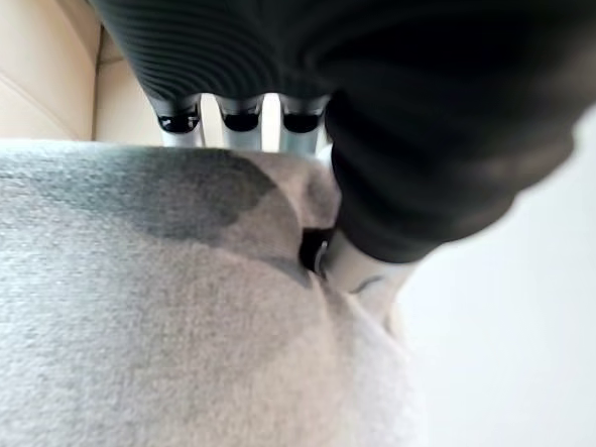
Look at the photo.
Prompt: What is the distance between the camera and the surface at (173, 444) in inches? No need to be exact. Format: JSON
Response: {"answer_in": 3}

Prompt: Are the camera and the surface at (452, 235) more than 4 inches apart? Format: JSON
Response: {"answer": false}

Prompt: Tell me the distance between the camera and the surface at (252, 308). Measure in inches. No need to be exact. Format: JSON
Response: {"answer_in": 4}

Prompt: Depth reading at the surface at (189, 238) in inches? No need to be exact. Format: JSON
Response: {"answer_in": 4}

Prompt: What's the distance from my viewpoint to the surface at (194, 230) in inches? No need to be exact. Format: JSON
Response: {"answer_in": 4}

